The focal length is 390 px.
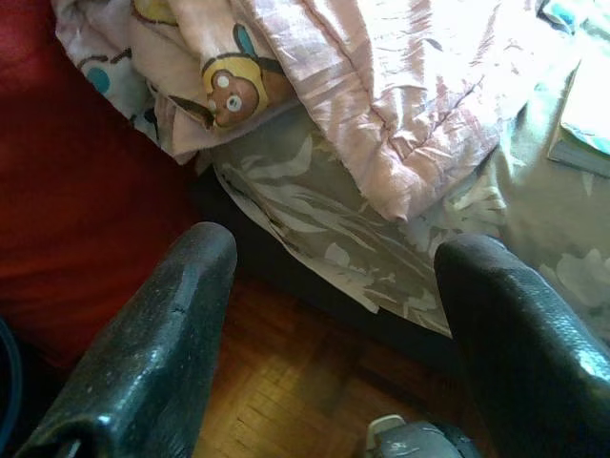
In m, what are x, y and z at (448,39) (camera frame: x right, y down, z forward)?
(0.136, -0.185, 0.373)

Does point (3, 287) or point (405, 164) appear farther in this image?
point (3, 287)

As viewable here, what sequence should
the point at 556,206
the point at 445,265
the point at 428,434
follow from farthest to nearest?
the point at 556,206 → the point at 428,434 → the point at 445,265

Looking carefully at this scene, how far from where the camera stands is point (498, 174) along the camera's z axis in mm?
334

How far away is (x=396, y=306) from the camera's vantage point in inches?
19.75

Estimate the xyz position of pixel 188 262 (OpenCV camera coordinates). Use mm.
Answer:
(-23, 6, 75)

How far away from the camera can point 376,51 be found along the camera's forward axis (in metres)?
0.348

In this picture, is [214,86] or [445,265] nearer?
[445,265]

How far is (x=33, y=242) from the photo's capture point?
1.679 feet

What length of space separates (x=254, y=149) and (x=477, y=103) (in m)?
0.227

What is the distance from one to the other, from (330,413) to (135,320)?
2.076 feet

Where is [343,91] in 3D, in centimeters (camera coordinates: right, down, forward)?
(3.2, -12.4, 34.5)

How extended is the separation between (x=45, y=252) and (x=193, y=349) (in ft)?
1.884

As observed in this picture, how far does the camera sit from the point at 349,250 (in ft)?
1.580

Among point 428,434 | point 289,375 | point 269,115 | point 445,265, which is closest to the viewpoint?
point 445,265

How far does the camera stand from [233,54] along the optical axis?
1.107 feet

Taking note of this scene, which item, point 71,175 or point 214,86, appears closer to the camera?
point 214,86

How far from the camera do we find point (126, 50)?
411mm

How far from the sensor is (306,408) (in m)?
0.632

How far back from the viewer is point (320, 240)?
0.491 metres

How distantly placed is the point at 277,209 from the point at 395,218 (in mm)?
188

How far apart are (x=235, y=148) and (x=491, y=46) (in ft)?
0.939

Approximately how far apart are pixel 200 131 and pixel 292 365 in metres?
0.449
